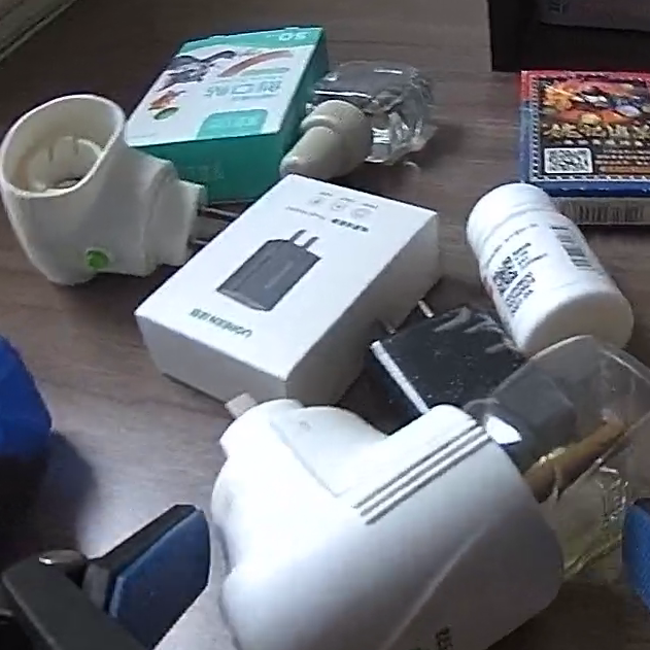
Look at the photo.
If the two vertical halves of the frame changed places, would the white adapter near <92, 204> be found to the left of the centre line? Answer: No
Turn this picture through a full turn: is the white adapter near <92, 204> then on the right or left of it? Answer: Left
